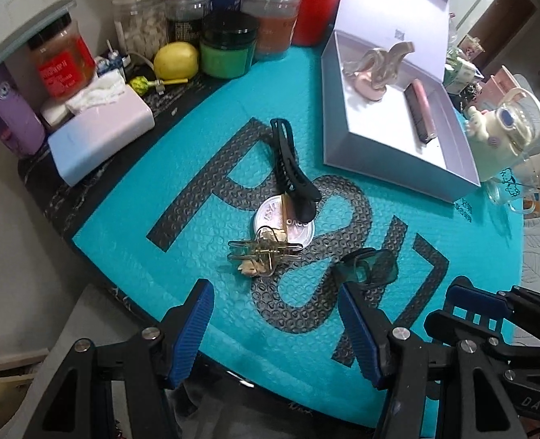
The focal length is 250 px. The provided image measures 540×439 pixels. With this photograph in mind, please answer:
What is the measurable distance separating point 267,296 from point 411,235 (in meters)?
0.184

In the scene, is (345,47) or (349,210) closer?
(349,210)

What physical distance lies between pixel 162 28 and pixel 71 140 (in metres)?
0.191

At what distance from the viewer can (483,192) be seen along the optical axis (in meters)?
0.334

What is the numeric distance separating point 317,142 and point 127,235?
22.4 cm

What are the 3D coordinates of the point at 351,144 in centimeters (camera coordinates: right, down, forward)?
(8.0, -7.4, 22.8)

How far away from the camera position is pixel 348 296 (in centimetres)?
10.4

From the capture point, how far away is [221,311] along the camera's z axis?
0.195 meters

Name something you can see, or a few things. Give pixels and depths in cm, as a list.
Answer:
- round pink compact (295, 224): 22.4 cm
- long black plastic hair clip (290, 168): 23.2 cm

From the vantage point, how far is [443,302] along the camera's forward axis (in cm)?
24.2

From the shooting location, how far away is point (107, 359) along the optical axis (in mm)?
61

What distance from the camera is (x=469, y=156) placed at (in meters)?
0.268

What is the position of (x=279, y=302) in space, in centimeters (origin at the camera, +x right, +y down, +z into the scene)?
(0.8, 7.2, 20.7)

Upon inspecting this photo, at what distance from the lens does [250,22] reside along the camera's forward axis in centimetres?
23.4

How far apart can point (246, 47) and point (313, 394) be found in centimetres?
37.9

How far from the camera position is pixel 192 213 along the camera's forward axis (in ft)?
0.712

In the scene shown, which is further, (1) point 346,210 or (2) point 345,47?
(2) point 345,47

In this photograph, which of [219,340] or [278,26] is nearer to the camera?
[219,340]
